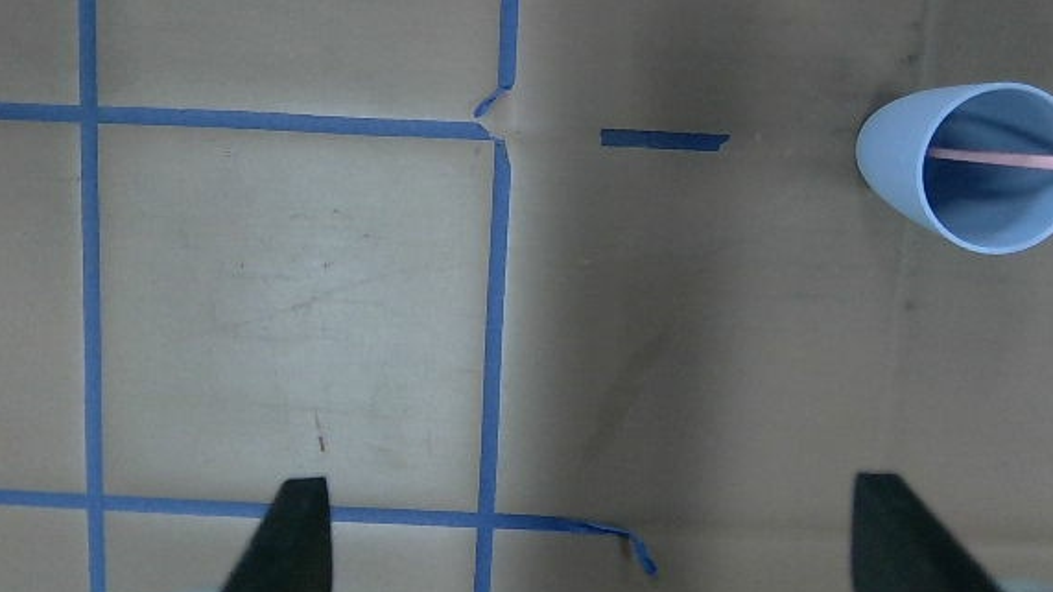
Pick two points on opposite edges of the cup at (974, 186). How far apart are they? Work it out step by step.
Real size ~ 7.9 cm
Edges: (964, 84), (981, 253)
Size in pixels = sqrt((981 - 964)**2 + (253 - 84)**2) = 170 px
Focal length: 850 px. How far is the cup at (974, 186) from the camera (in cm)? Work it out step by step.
Distance from the camera = focal length * real size / size in pixels = 850 * 7.9 / 170 = 39.5 cm
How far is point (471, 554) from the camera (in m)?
0.528
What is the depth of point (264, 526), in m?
0.127
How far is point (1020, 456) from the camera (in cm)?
51.9
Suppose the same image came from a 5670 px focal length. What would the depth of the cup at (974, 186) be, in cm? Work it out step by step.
Distance from the camera = focal length * real size / size in pixels = 5670 * 7.9 / 170 = 263.5 cm
